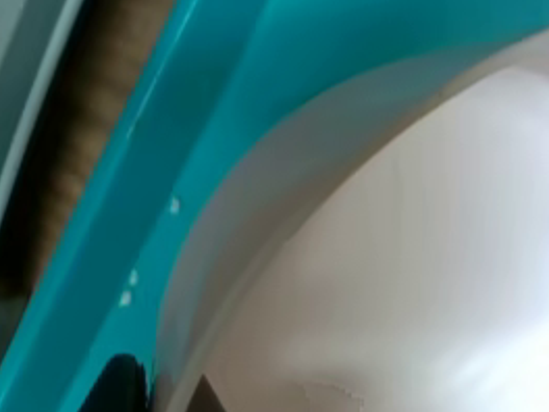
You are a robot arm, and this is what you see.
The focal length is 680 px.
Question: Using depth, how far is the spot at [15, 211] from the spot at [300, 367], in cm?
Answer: 9.1

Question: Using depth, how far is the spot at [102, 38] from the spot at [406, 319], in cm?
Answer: 10.2

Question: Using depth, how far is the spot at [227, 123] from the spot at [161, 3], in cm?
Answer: 3.8

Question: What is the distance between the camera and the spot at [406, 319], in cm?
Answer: 14.7

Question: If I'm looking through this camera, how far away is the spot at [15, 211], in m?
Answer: 0.182

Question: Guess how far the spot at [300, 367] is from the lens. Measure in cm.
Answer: 14.6

